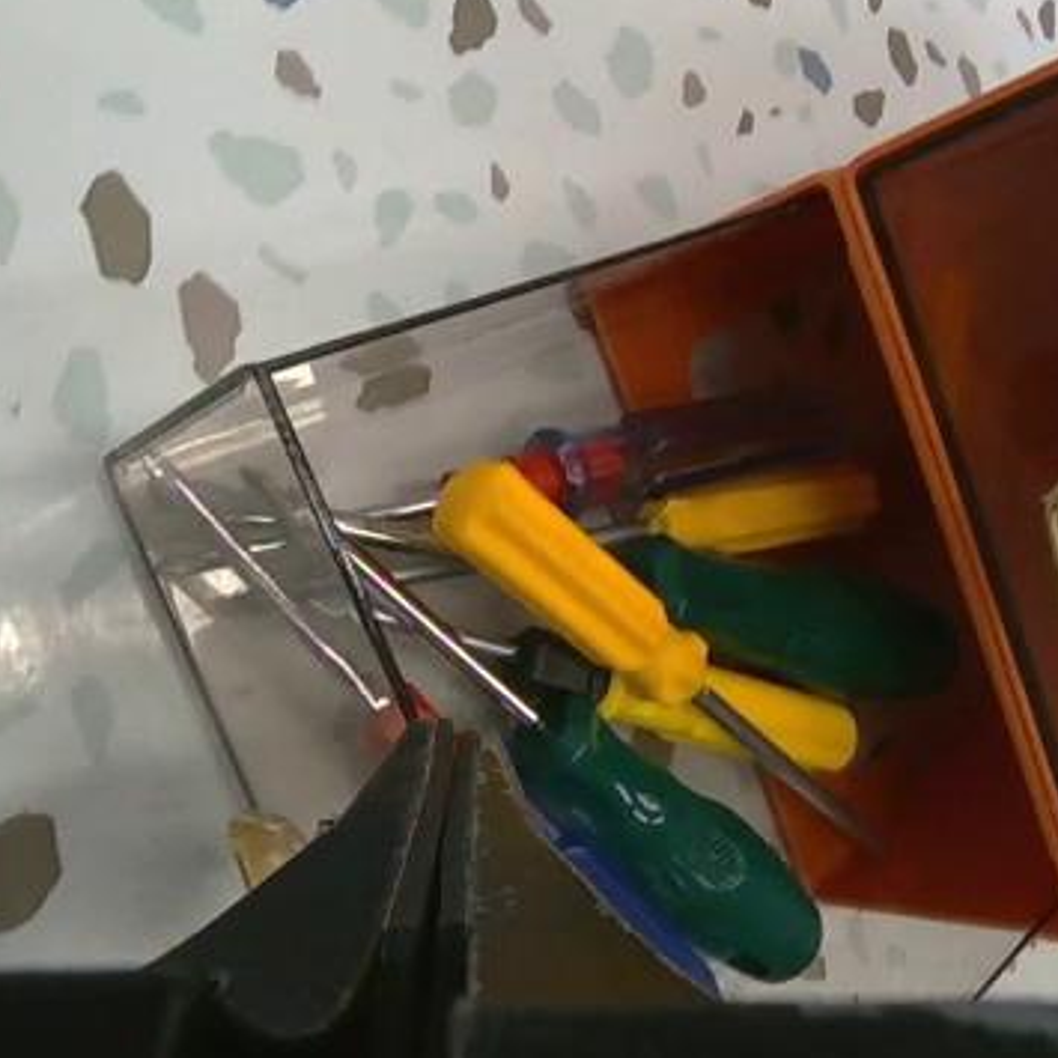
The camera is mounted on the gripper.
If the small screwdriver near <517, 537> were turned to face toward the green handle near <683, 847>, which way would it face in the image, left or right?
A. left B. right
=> B
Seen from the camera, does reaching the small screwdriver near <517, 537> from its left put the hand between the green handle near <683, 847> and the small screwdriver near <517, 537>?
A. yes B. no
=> B
